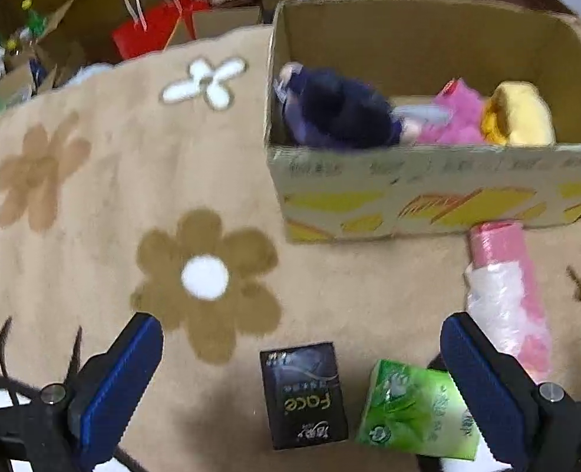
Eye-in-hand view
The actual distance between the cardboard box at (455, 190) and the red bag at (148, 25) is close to 0.785 m.
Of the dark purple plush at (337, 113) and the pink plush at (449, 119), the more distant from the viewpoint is the pink plush.
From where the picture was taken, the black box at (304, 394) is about 0.199 m away.
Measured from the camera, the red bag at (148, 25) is 0.680 m away.
